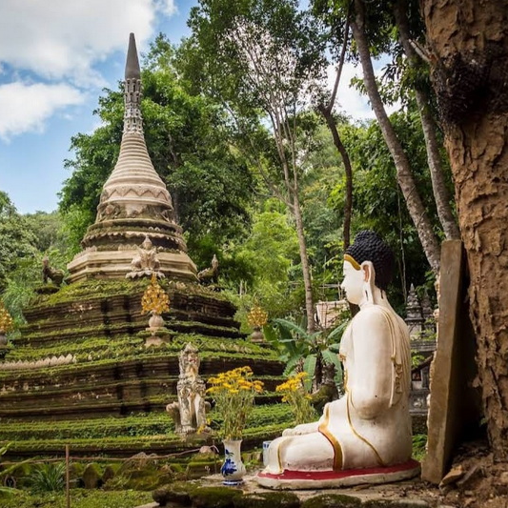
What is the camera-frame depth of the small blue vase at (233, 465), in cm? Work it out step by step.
Opposite edges: (233, 439), (233, 485)
Real size across the view ≈ 36.4 cm
Size in the image = 485 − 439 = 46 px
Focal length ≈ 620 px
Depth = focal length × real size / size in the image = 620 × 36.4 / 46 = 490.6 cm
